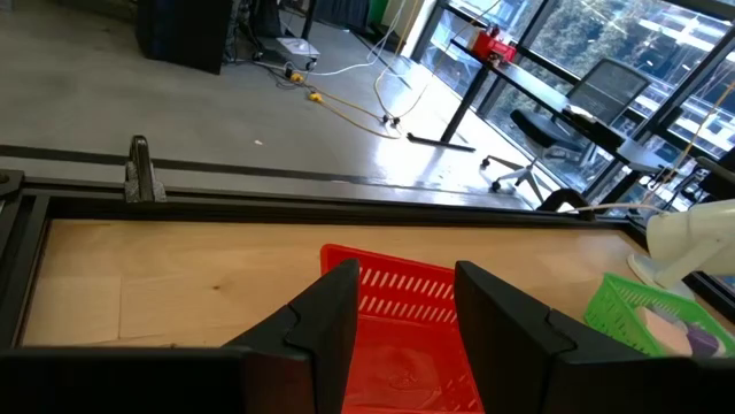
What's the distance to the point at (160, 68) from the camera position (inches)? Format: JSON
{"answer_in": 89.6}
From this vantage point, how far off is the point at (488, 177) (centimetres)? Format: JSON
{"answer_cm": 304.9}
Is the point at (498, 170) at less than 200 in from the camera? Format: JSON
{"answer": true}
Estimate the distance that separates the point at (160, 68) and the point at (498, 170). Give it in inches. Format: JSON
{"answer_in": 104.8}
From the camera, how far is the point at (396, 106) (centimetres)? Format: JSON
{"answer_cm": 349.7}
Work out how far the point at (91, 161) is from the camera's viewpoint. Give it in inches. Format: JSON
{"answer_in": 58.4}
